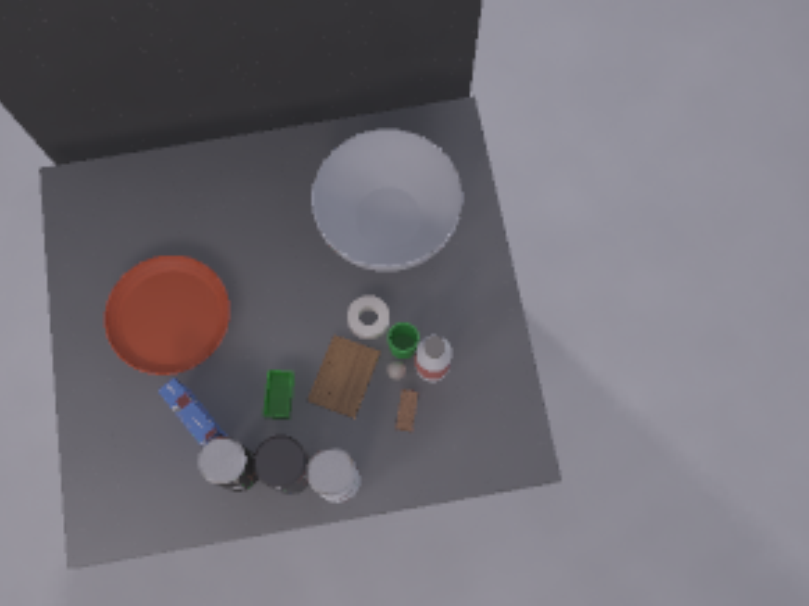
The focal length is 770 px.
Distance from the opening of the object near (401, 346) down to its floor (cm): 4.7
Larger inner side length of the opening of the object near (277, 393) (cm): 6.6
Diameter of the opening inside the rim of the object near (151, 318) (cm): 19.3
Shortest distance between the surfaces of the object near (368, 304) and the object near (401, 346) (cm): 1.5
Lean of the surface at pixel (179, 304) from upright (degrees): 90
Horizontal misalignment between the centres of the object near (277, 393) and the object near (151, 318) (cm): 22.1
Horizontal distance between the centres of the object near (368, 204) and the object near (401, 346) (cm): 22.0
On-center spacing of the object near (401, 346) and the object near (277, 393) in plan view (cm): 20.8
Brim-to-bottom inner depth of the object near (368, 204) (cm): 7.3
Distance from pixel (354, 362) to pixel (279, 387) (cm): 12.3
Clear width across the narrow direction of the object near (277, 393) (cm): 3.2
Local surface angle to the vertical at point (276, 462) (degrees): 90
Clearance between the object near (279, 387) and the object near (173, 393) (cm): 6.2
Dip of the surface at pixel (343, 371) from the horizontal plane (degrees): 1
